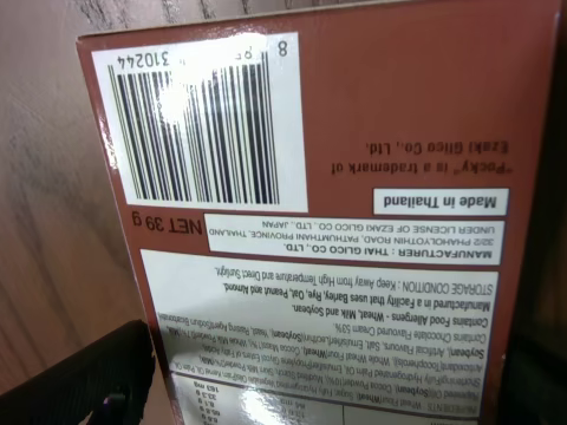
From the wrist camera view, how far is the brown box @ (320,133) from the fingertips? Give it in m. 0.06 meters
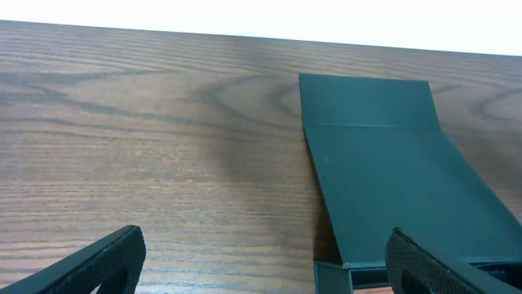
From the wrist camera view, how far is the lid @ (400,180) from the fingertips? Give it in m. 0.25 meters
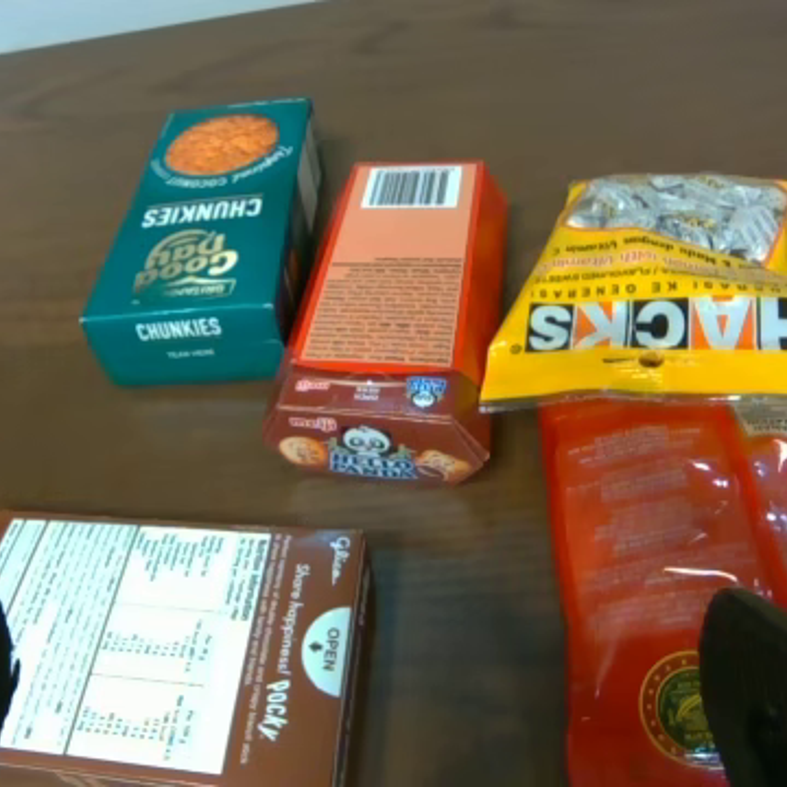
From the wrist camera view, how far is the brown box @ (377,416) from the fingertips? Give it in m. 0.14 meters
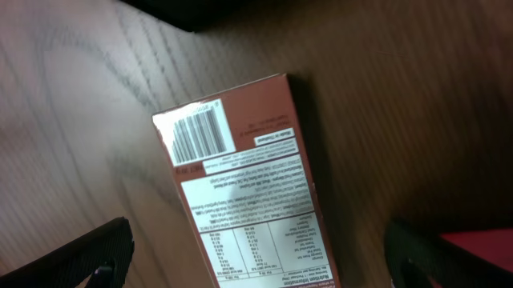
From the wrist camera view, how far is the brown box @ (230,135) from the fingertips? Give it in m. 0.06 meters
